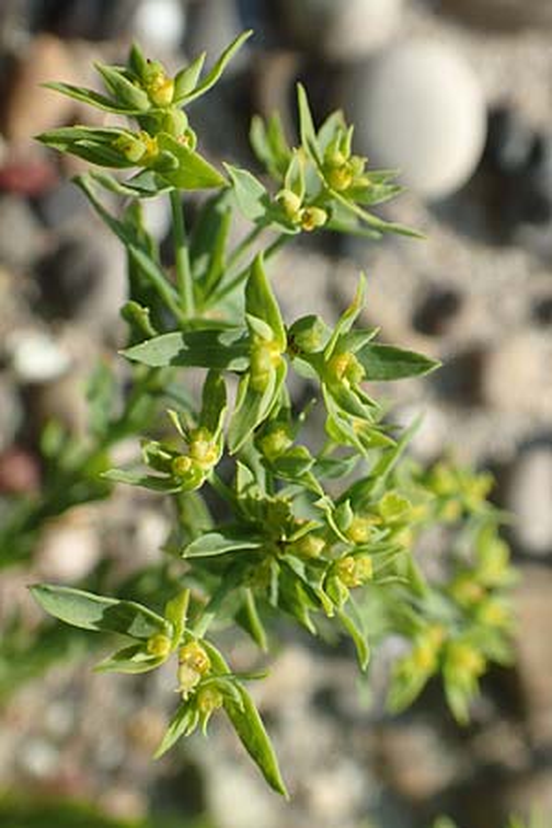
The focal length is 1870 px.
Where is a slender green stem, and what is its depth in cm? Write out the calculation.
Pixel: (183, 256)
Endpoints: (175, 190), (188, 315)
Size in pixels = √((188 - 175)² + (315 - 190)²) = 126 px
Actual size ≈ 1.0 cm
Depth = focal length × actual size / size in pixels = 1870 × 1.0 / 126 = 14.8 cm
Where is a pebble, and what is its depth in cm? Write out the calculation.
Pixel: (420, 116)
Endpoints: (389, 52), (457, 188)
Size in pixels = √((457 - 389)² + (188 - 52)²) = 152 px
Actual size ≈ 1.9 cm
Depth = focal length × actual size / size in pixels = 1870 × 1.9 / 152 = 23.4 cm
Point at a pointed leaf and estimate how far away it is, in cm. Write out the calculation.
Pixel: (100, 611)
Endpoints: (34, 595), (170, 630)
Size in pixels = √((170 - 34)² + (630 - 595)²) = 140 px
Actual size ≈ 1.1 cm
Depth = focal length × actual size / size in pixels = 1870 × 1.1 / 140 = 14.7 cm
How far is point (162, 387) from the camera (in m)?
0.17
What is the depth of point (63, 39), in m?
0.23
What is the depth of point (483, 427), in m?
0.26
